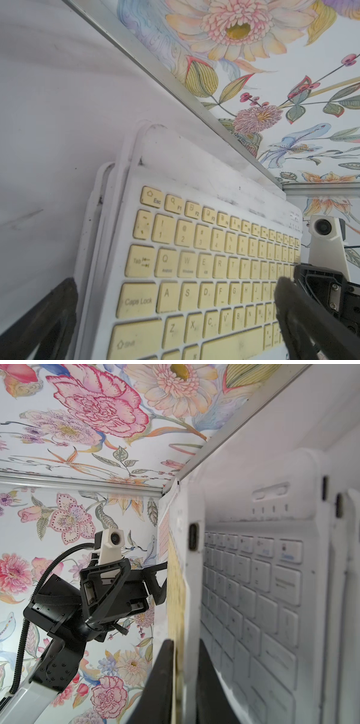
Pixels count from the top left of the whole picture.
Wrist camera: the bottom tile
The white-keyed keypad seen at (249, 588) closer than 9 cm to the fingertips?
Yes.
